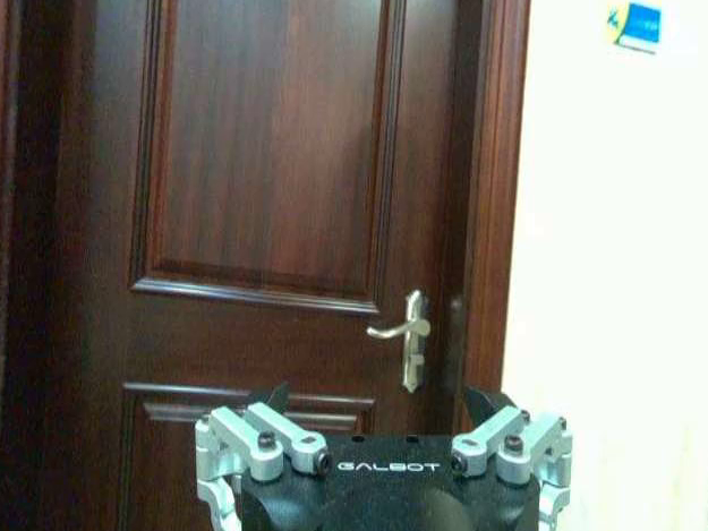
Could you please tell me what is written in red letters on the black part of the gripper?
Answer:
The letters are white, not red; they read "GALBOT".
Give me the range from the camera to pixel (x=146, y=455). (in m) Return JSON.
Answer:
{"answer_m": 0.622}
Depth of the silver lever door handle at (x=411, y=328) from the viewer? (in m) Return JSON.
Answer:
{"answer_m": 0.649}
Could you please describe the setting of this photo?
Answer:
It is an indoor spot facing a closed wooden door beside a pale wall.
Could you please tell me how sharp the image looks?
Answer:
Slightly soft and grainy
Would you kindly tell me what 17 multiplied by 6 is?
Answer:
It is 102.
